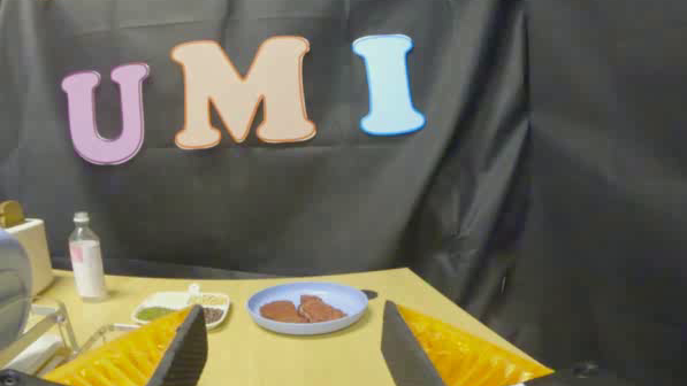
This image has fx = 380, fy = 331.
The real-world distance between the surface at (x=317, y=138) and the surface at (x=1, y=60) is approximately 1.107 m.
From the viewpoint of this photo, the surface at (x=567, y=126) is 0.798 m away.
In the depth comparison of the surface at (x=277, y=319) and the surface at (x=317, y=138), the closer one is the surface at (x=277, y=319).
The depth of the surface at (x=414, y=383) is 0.105 m.
Along the camera's viewing axis, the surface at (x=439, y=314) is 0.598 m out.
